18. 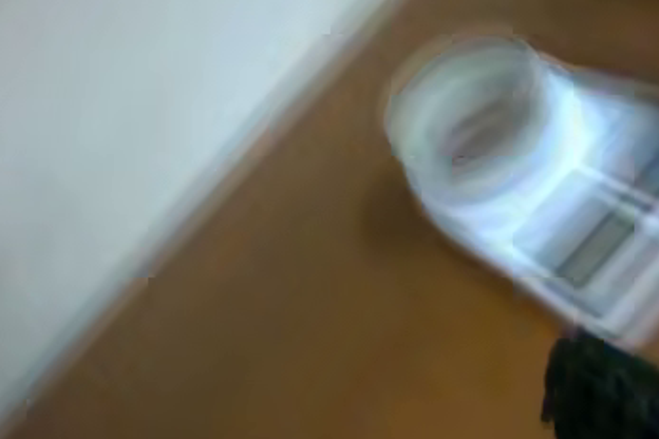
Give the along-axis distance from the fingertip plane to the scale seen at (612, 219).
0.256 meters
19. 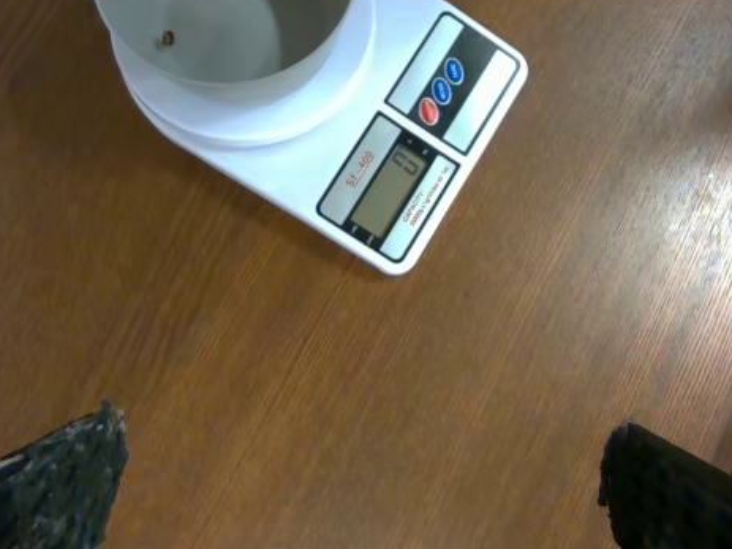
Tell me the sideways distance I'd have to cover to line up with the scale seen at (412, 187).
right: 0.022 meters
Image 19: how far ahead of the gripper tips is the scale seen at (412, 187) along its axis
0.207 meters
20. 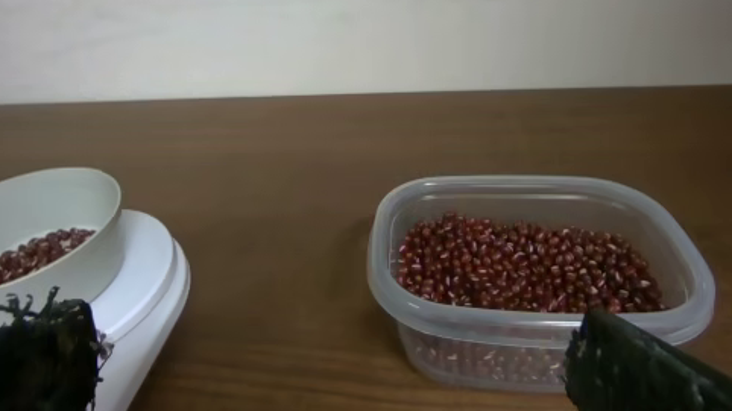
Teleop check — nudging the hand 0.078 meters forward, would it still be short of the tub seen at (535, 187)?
yes
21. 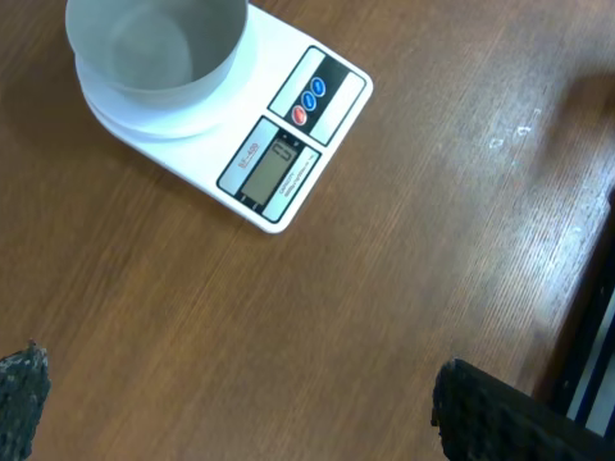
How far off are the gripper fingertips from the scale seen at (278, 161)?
0.242 meters
